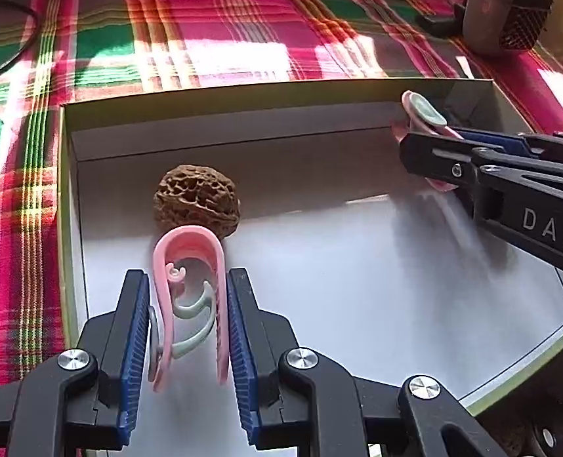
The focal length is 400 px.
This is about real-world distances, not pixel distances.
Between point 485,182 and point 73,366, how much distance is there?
0.113 meters

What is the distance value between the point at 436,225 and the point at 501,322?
59 millimetres

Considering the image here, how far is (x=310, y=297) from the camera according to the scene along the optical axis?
15.6cm

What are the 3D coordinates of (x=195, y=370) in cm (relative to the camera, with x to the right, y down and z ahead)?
(-2.7, 4.9, 13.1)

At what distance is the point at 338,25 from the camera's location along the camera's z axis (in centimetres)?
27.2

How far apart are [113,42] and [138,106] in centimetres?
9.9

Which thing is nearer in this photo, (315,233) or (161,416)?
(161,416)

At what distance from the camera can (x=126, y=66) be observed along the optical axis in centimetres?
20.0

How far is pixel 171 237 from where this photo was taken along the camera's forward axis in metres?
0.120

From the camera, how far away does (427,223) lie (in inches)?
7.51

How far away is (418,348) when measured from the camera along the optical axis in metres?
0.157

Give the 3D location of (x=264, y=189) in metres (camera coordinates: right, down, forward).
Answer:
(-0.007, -0.017, 0.176)

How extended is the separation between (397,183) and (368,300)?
6.7cm

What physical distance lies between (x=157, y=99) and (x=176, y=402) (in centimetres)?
11.4

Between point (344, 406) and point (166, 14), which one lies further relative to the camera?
point (166, 14)

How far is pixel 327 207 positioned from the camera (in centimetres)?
18.0

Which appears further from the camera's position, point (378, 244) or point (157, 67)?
point (157, 67)

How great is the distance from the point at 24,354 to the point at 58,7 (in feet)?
0.796

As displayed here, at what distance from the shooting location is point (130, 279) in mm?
104

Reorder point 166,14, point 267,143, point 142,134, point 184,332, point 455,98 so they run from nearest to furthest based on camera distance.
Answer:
point 184,332 < point 142,134 < point 267,143 < point 455,98 < point 166,14

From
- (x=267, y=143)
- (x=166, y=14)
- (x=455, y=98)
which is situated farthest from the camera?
(x=166, y=14)

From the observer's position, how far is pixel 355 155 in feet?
0.657

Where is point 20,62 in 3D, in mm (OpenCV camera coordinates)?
(-152, -98, 188)
